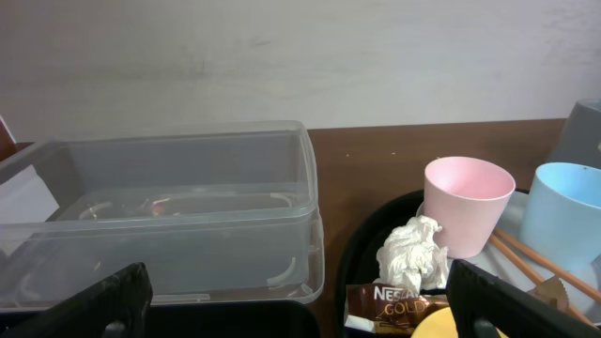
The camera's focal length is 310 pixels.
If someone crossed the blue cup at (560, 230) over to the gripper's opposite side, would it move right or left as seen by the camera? left
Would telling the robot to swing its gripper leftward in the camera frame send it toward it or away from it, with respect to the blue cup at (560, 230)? away from it
